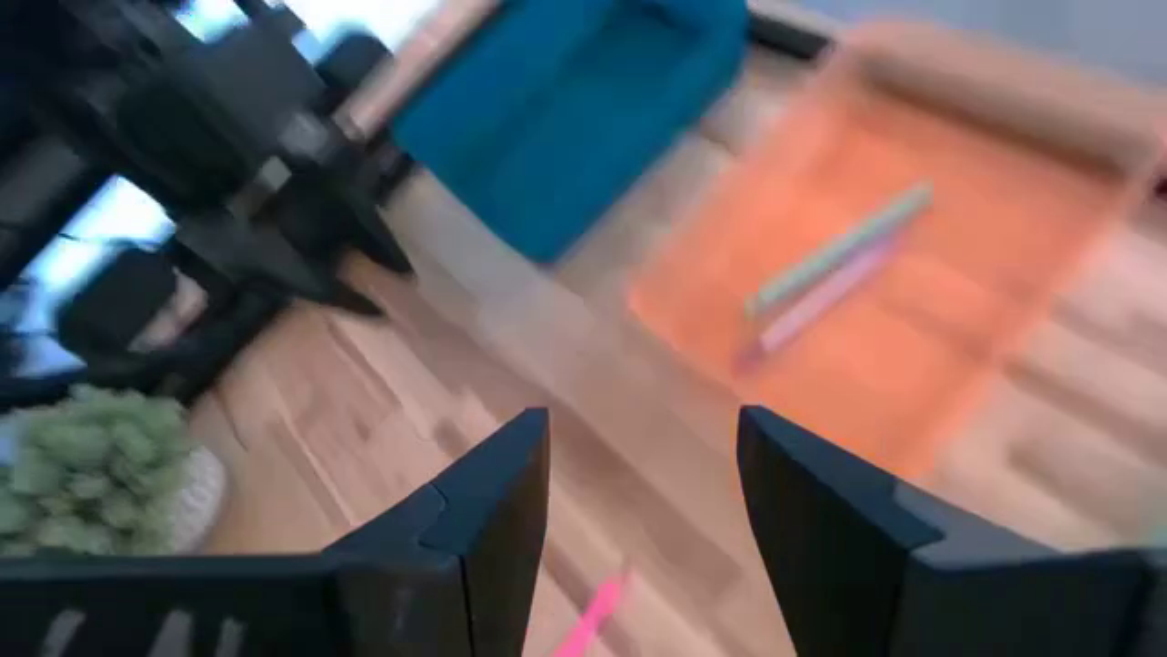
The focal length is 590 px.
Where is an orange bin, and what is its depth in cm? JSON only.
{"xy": [930, 106], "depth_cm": 41.0}
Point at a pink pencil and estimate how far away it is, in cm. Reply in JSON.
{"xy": [825, 294], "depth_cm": 38.5}
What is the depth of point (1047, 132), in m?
0.363
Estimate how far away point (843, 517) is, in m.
0.070
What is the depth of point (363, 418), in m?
0.477
